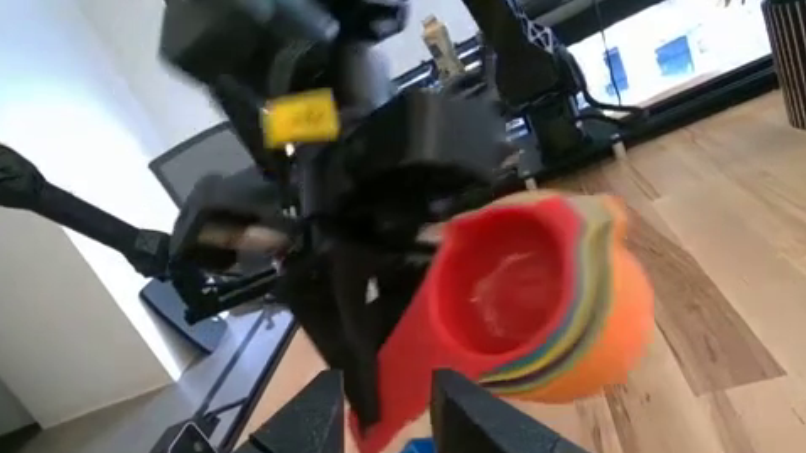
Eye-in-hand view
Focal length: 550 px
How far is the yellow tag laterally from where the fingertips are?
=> About 1.2 in left, I think.
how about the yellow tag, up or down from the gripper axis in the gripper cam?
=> Move up in the image.
